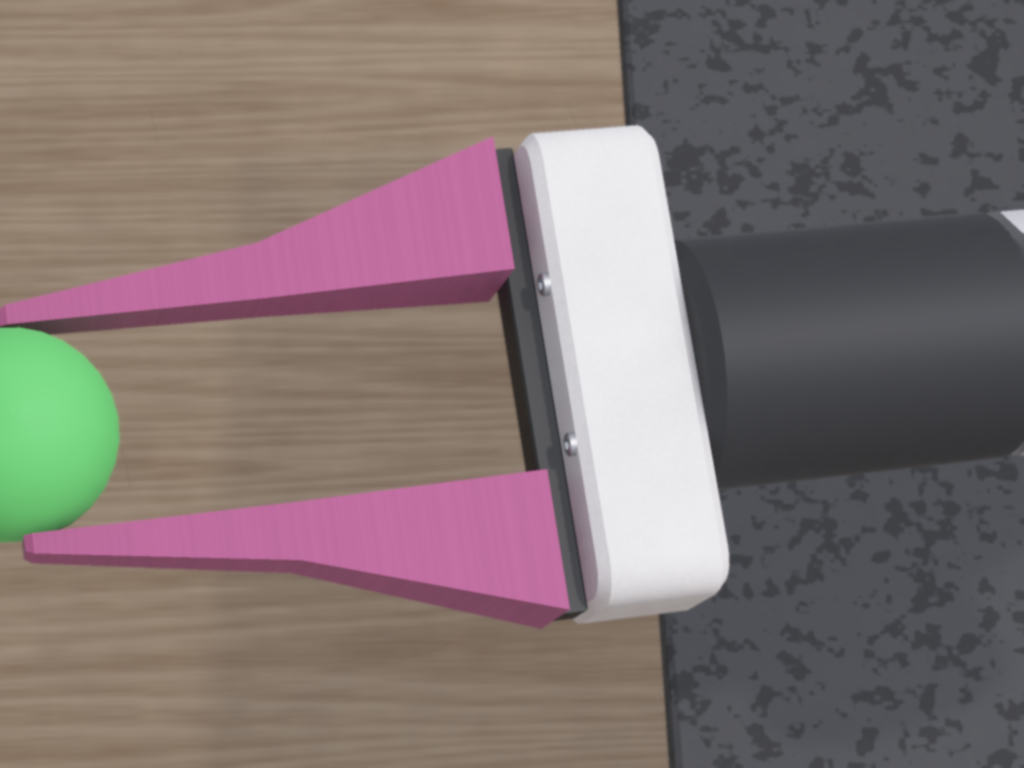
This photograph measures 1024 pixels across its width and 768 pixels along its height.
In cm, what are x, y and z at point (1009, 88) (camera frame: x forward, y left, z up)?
(93.9, -18.1, 10.7)

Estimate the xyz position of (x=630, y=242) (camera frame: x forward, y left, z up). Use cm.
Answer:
(53.4, -2.4, 2.9)

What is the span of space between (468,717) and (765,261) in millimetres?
978

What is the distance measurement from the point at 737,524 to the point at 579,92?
3.233 feet

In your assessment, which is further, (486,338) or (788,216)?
(486,338)

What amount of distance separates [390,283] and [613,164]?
0.05 metres

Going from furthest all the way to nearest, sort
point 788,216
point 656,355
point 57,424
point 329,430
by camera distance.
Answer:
point 329,430, point 788,216, point 656,355, point 57,424

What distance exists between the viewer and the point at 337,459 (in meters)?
1.59

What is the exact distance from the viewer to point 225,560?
514 millimetres

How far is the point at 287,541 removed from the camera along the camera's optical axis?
0.51 m

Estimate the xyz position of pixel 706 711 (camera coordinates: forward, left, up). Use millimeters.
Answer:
(785, -59, -99)

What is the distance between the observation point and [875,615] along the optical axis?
2.642 feet

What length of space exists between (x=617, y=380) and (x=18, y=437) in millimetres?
121

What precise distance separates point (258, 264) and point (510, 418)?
42.87 inches

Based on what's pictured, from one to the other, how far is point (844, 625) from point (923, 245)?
0.28 metres

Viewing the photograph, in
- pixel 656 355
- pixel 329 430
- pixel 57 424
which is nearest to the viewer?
pixel 57 424

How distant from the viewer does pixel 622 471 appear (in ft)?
1.71

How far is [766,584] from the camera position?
812mm

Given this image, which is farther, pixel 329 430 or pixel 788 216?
pixel 329 430

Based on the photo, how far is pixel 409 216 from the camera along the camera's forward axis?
1.751 ft

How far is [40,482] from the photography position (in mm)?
498

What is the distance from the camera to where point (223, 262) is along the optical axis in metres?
0.53

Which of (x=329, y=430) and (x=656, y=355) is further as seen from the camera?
(x=329, y=430)
